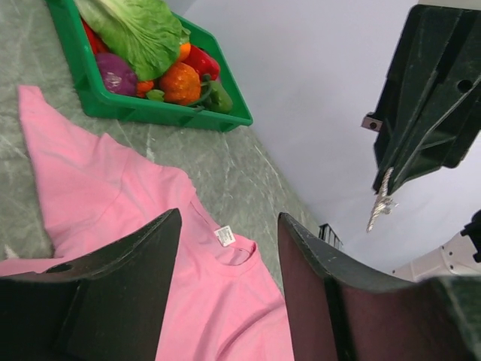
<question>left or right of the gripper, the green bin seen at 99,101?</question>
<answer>For the green bin seen at 99,101, it's left.</answer>
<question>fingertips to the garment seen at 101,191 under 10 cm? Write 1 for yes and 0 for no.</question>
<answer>0</answer>
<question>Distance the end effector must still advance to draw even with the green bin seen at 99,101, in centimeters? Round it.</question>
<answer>24 cm.</answer>
